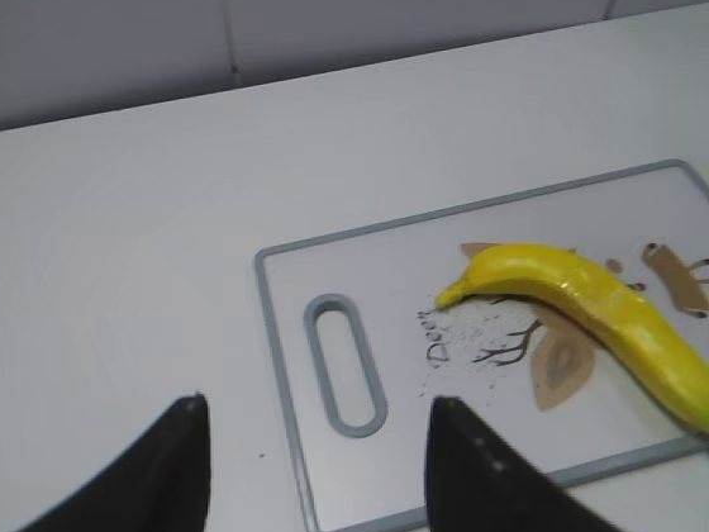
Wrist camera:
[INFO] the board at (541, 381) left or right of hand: Right
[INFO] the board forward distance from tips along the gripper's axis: 0.25 metres
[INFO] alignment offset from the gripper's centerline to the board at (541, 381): Right: 0.15 metres; down: 0.13 metres
